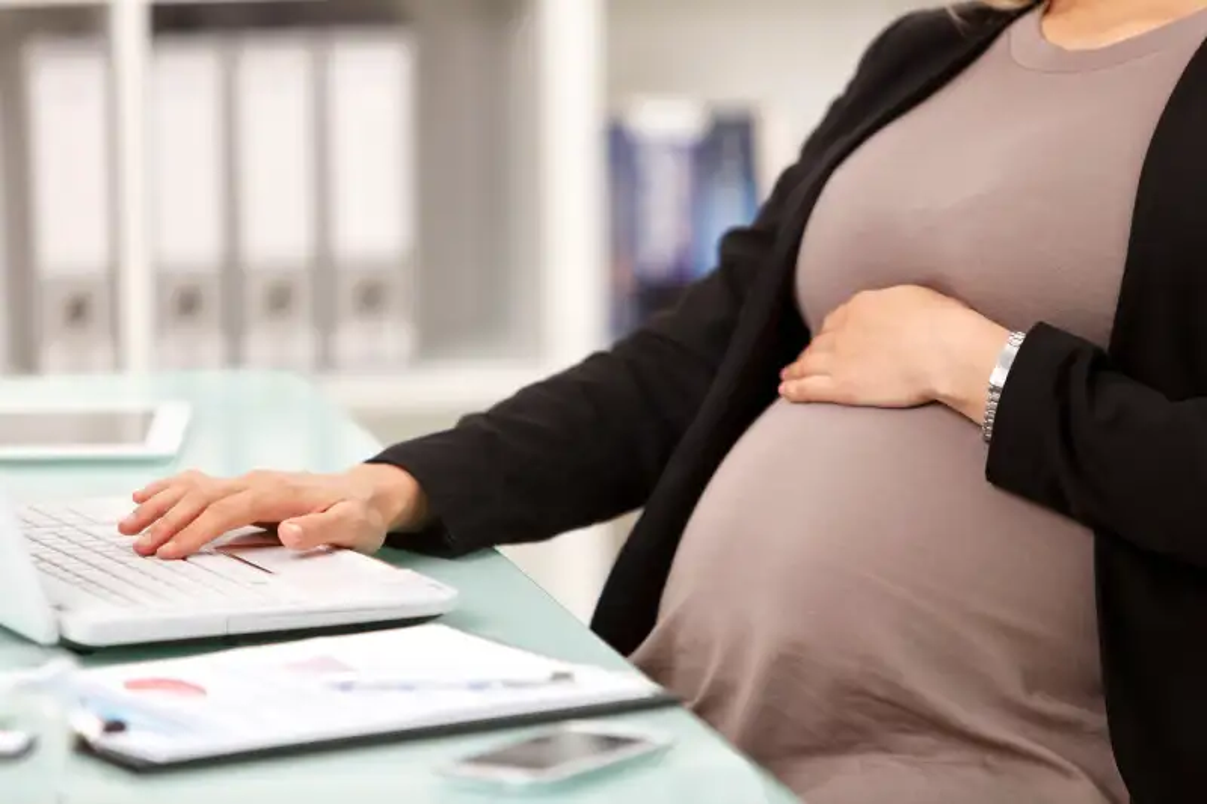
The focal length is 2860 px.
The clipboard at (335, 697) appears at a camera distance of 1.30 metres.
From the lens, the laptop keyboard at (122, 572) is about 1.53 metres away.
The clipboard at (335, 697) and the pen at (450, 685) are 0.06 metres apart.
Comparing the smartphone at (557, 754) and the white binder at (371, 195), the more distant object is the white binder.
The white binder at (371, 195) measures 0.09 metres across.
